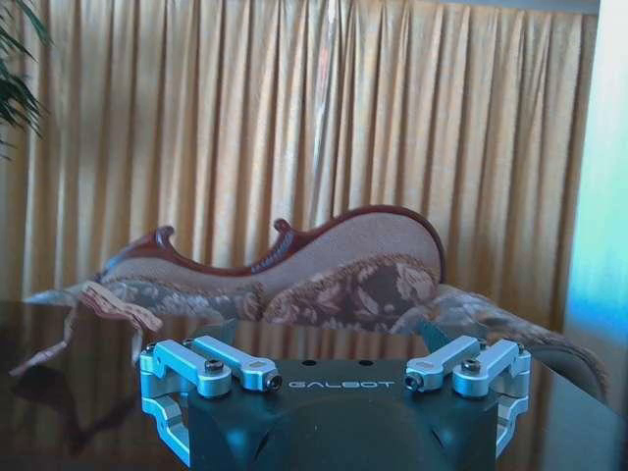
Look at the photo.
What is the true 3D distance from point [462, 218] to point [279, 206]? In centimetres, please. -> about 115.2 cm
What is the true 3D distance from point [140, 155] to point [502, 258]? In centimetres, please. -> about 235.1 cm
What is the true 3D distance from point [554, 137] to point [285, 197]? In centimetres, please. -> about 172.2 cm
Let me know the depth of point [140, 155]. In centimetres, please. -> about 237.5 cm
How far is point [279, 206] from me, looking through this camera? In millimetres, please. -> about 2367 mm
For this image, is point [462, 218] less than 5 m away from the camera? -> yep
